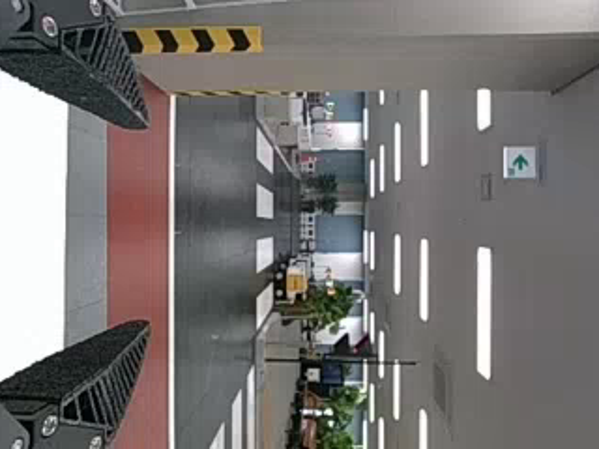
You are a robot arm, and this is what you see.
### Can you measure the surface at (49,120) to the surface at (397,384) in metres?
Looks like 8.76 m.

### how far between the surface at (513,362) and the surface at (502,178)
(in metres)
They're about 1.56 m apart.

### Say which is more distant from the camera: the surface at (513,362) or the surface at (212,100).
It's the surface at (212,100).

### Along the viewing direction, how far away is the surface at (83,118) in metres?
Its depth is about 1.91 m.

### how far away is the surface at (49,120) from the camera in this shot
(in metres)
It's roughly 0.49 m from the lens.

### What depth does the camera see the surface at (397,384) at in metres?
8.23 m, roughly.

### Between the surface at (83,118) and the surface at (326,21), how far is it in metres?
That's roughly 1.27 m.

### Let me know the depth of the surface at (502,178). (in metres)
Its depth is about 3.54 m.

